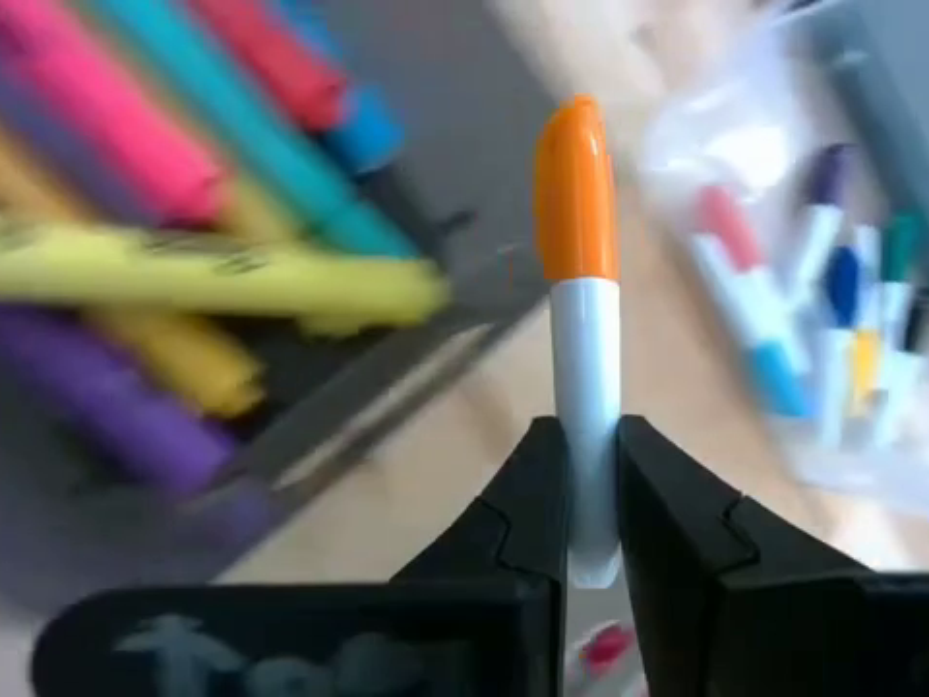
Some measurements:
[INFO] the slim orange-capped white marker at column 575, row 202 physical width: 1.1 cm.
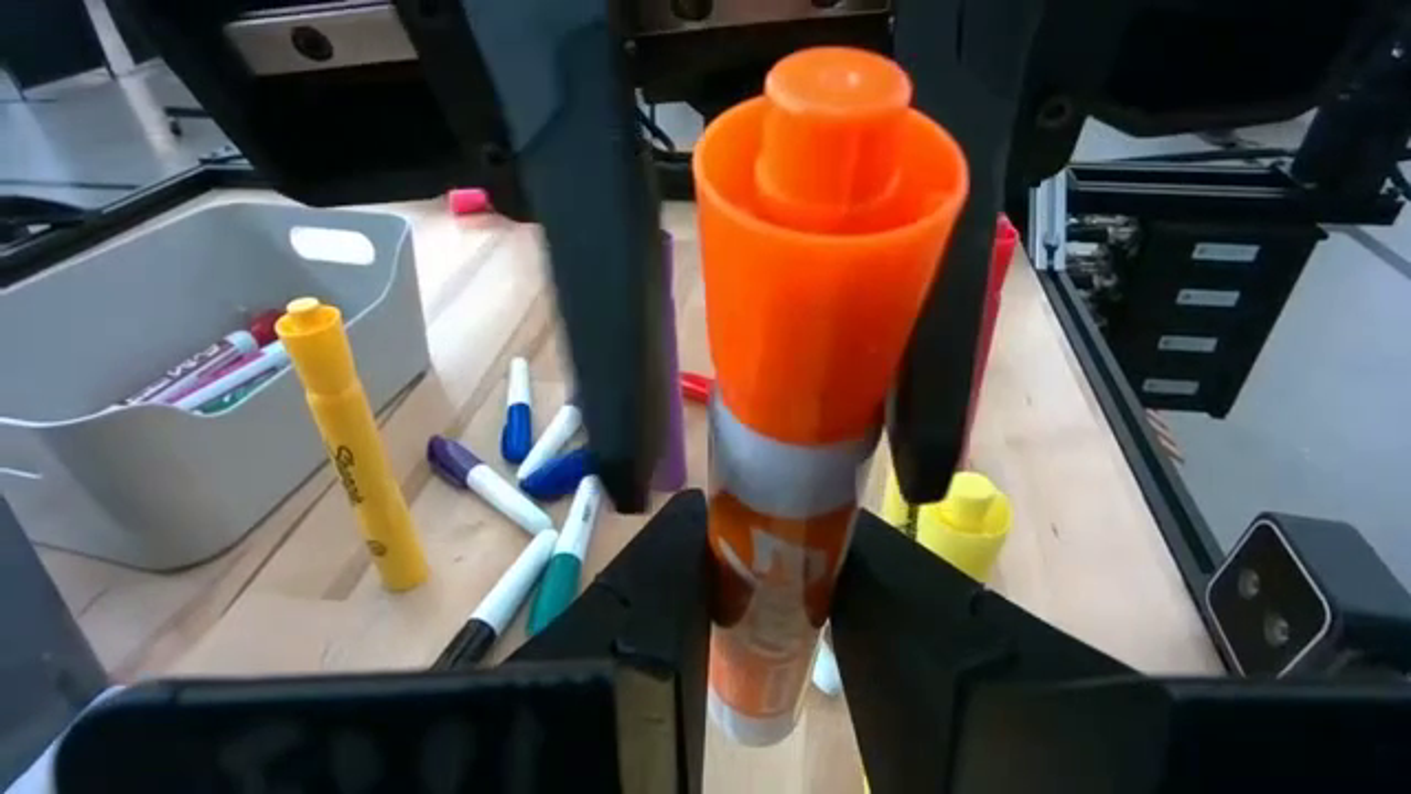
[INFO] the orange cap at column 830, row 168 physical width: 1.9 cm.
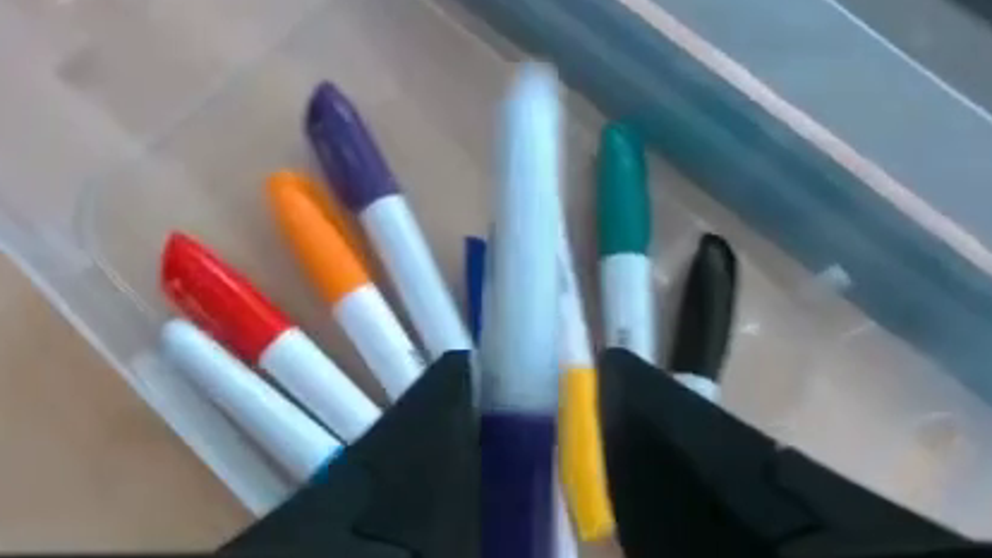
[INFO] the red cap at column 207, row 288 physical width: 1.7 cm.
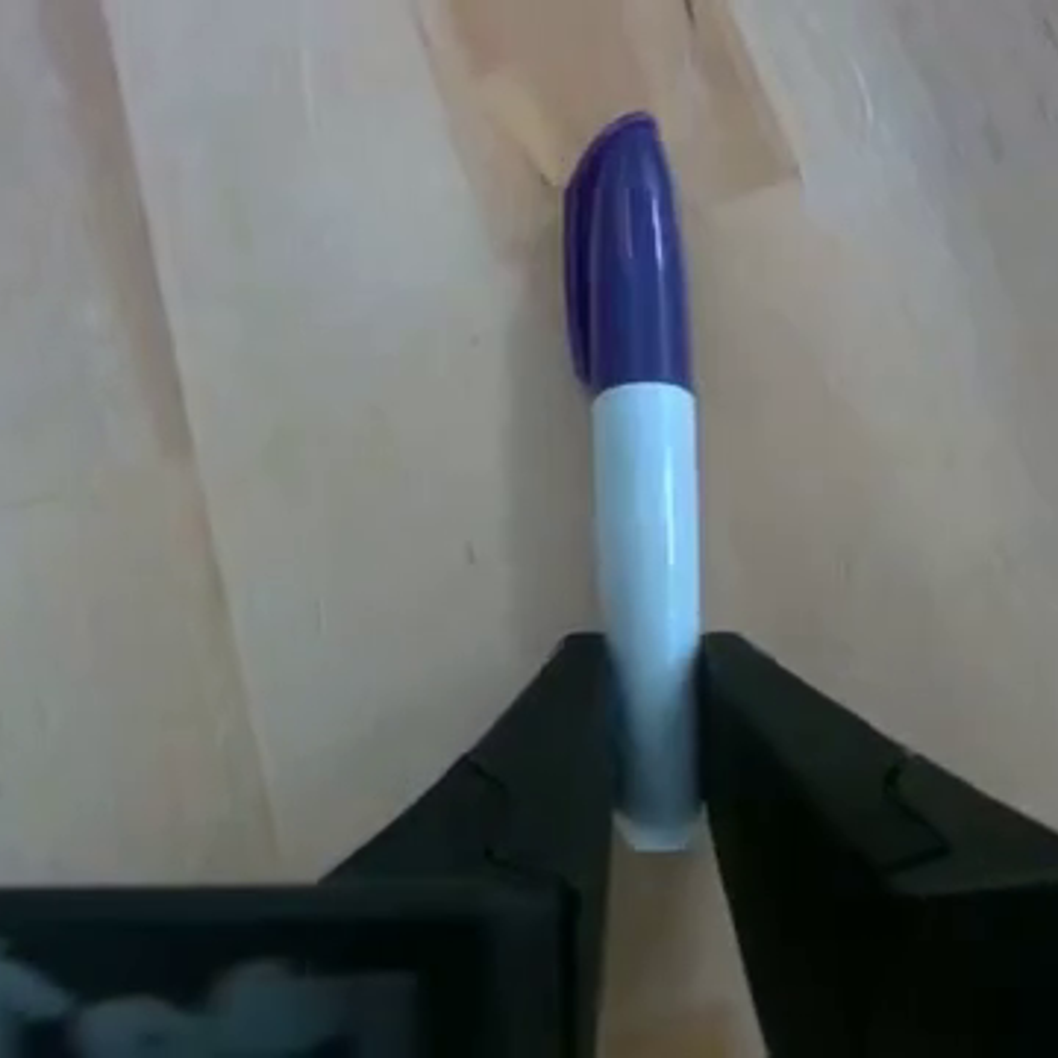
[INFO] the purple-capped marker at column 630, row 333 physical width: 1.0 cm.
